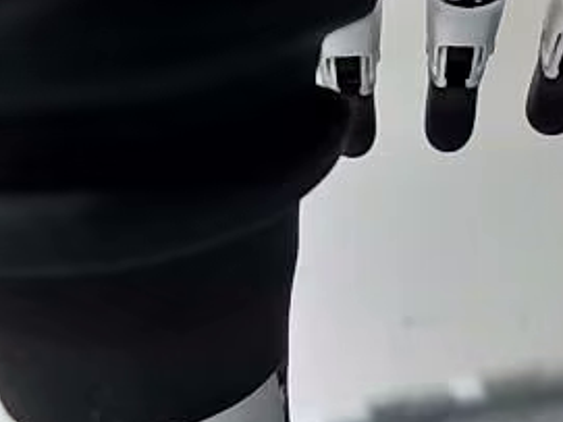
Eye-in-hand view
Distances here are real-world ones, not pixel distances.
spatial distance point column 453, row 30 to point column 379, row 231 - 36.4 cm.
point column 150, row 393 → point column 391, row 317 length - 48.0 cm.
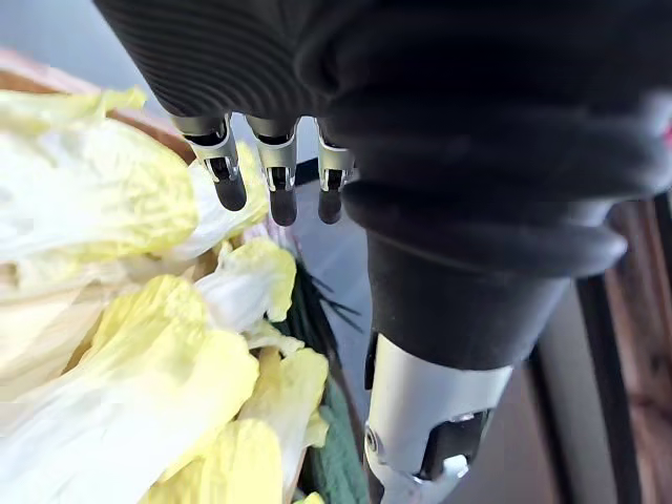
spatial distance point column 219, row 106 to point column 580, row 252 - 9.3 cm.
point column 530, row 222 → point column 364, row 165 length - 3.3 cm.
